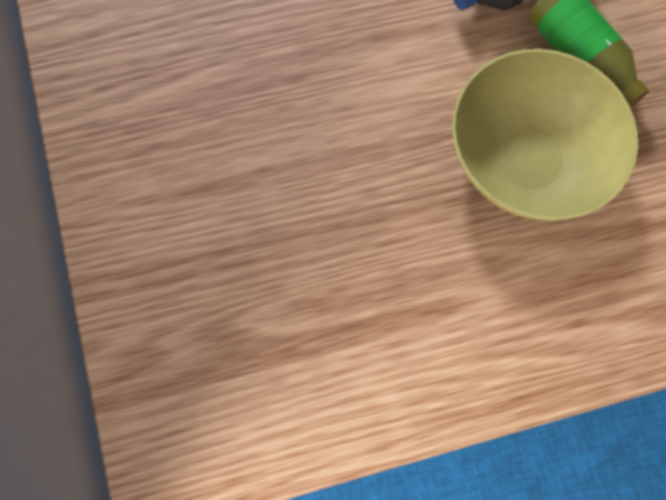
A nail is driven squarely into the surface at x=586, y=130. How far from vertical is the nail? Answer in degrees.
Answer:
About 45 degrees.
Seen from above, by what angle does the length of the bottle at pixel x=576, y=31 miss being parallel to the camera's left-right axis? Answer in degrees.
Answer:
About 56 degrees.
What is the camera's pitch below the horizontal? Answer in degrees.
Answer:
About 73 degrees.
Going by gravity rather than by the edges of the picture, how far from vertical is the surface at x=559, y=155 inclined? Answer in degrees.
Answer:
About 86 degrees.
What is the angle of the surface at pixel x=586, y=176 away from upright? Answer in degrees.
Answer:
About 47 degrees.
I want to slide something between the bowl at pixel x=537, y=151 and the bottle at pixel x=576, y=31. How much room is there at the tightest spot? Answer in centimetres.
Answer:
About 1.4 cm.
